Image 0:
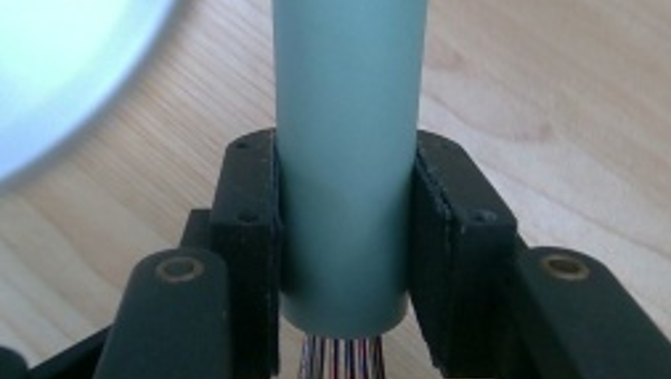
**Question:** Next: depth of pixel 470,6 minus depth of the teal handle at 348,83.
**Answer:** Pixel 470,6 sits 9.5 cm further back.

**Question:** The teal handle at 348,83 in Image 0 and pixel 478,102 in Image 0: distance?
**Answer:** Close to 10.3 cm.

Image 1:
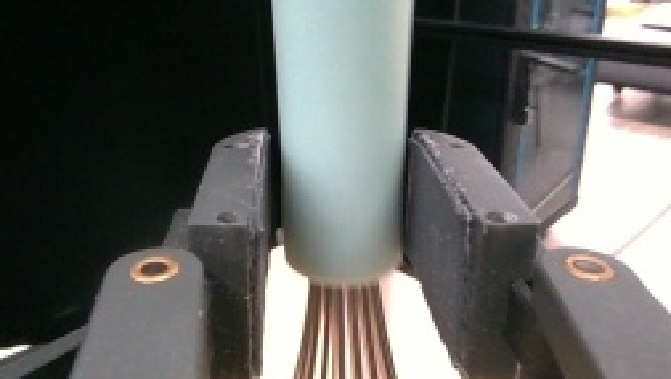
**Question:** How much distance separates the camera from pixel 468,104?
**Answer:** 150.4 cm.

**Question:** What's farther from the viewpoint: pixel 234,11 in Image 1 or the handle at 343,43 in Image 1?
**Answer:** Pixel 234,11 in Image 1 is farther.

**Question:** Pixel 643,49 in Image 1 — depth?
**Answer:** The camera is 97.2 cm from pixel 643,49 in Image 1.

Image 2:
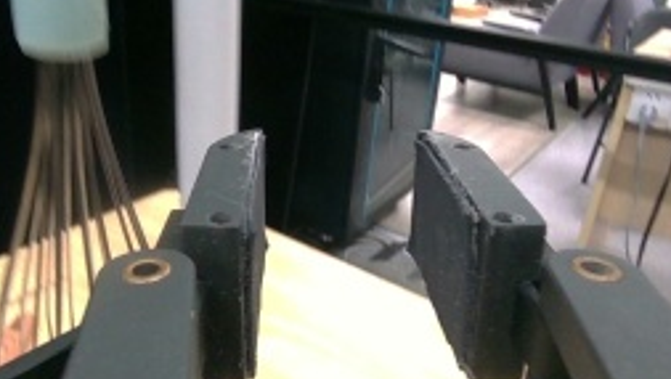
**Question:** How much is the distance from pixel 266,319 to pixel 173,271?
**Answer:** About 45.1 cm apart.

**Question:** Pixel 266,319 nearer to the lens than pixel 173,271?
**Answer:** No

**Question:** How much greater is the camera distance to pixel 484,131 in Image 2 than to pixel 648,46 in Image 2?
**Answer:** It's 160.3 cm farther away.

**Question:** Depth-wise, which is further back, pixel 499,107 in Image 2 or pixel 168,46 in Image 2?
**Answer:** Pixel 499,107 in Image 2 is farther.

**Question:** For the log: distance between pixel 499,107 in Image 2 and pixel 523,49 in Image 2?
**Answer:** ~249.0 cm

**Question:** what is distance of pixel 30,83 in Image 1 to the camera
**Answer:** That's 101.1 cm.

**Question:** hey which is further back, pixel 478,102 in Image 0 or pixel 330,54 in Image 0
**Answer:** Pixel 478,102 in Image 0 is more distant.

